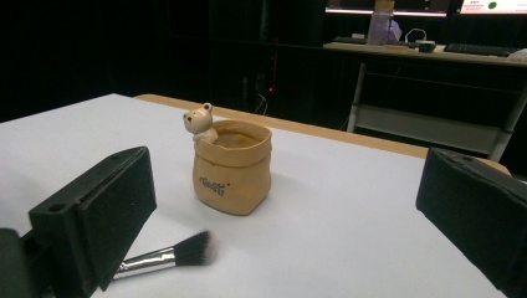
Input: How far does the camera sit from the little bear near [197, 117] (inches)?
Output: Approximately 9.8 in.
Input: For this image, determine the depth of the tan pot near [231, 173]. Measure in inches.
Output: Approximately 9.9 in.
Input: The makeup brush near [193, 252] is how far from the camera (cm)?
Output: Approximately 21.6 cm.
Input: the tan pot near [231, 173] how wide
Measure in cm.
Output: Approximately 7.5 cm.
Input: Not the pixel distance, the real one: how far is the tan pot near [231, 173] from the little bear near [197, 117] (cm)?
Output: Approximately 6.1 cm.
